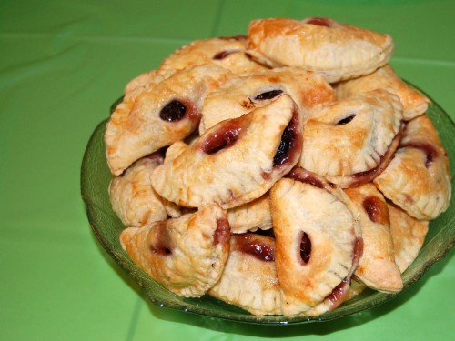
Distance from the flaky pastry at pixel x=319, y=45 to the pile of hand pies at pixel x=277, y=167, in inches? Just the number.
5.4

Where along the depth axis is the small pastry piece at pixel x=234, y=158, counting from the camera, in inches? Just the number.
26.2

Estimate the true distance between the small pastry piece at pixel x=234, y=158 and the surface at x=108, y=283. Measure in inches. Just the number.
7.8

